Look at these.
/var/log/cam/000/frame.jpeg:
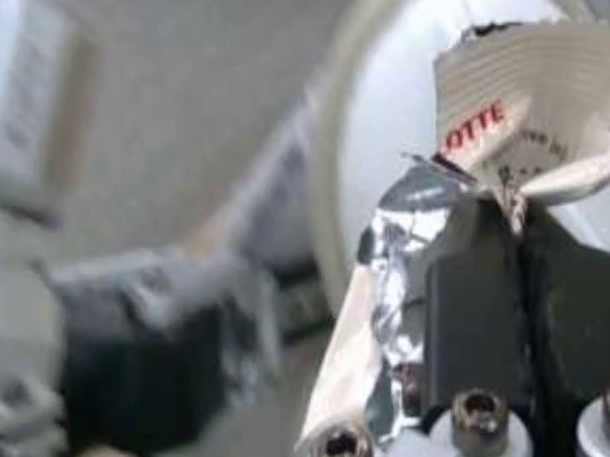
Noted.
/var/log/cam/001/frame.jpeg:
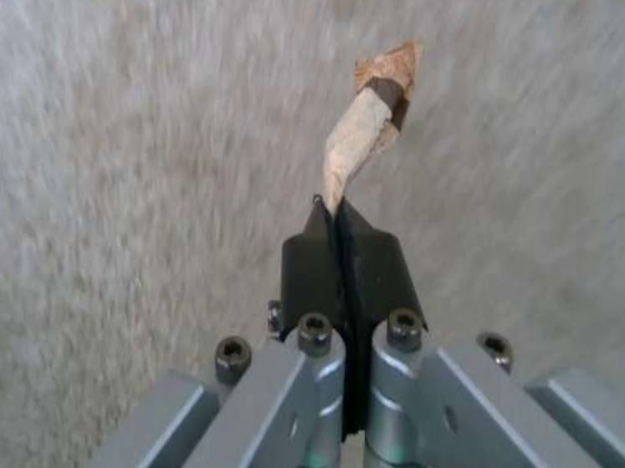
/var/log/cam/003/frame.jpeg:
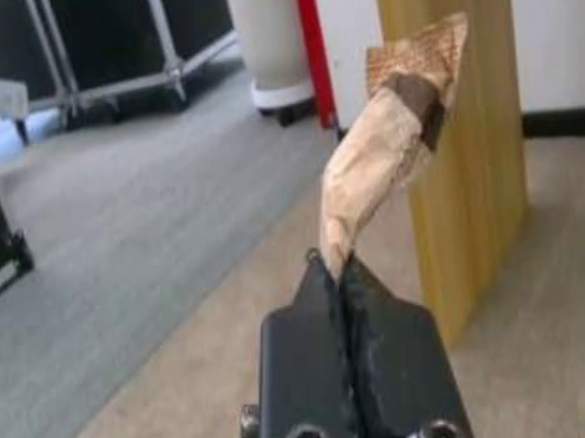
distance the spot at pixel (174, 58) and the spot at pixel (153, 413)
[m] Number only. 1.64
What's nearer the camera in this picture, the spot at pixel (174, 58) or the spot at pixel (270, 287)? spot at pixel (270, 287)
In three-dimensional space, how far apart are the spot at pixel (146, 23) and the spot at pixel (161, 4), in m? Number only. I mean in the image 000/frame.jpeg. 0.06
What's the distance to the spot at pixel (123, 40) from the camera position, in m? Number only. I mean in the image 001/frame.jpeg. 0.19
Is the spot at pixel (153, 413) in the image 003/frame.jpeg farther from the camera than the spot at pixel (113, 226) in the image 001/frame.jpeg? Yes.
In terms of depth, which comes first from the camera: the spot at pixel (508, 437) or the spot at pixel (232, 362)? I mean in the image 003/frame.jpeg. spot at pixel (508, 437)
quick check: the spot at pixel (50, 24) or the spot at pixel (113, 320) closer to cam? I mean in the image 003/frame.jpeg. spot at pixel (113, 320)
